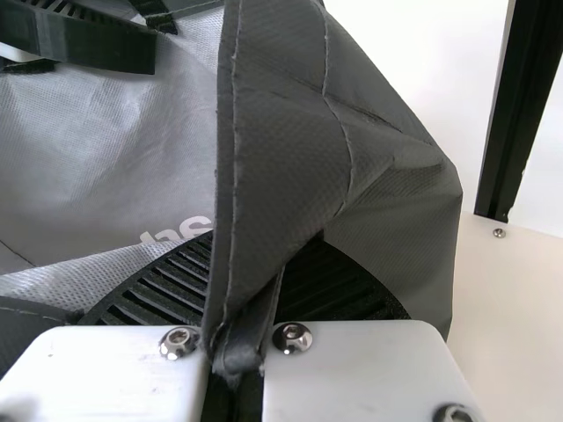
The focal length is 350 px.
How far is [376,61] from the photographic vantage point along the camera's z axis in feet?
1.235

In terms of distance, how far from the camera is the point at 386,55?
1.197 ft

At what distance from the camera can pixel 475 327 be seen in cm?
37.1

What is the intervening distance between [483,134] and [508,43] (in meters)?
0.100

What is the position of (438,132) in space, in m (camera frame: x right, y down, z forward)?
(0.180, -0.090, 0.397)

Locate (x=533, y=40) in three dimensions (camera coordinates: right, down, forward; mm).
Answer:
(203, -138, 276)

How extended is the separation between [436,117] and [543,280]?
21.7 cm

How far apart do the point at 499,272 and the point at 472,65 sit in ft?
0.775

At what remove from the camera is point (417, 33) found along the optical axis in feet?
1.077

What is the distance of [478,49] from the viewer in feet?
1.008

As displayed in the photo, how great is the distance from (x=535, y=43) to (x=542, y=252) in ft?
0.800

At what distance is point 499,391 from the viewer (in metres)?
0.329

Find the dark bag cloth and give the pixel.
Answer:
(290,132)

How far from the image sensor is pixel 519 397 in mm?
322

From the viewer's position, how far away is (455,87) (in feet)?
1.135

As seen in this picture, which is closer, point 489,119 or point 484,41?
point 484,41

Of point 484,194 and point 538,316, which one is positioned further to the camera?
point 484,194

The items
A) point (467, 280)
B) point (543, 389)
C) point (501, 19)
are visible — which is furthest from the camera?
point (467, 280)
